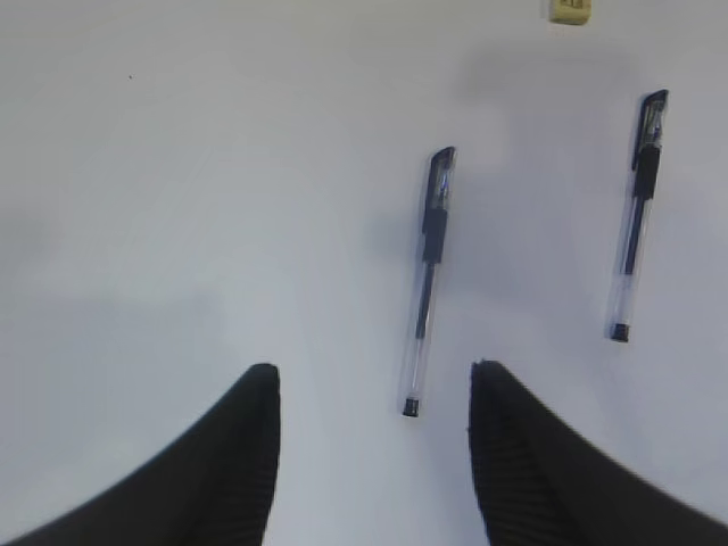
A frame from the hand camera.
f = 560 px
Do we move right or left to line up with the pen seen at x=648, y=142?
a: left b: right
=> b
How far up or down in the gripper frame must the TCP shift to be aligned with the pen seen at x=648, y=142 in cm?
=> 1.6cm up.
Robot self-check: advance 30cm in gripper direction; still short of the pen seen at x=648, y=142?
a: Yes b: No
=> b
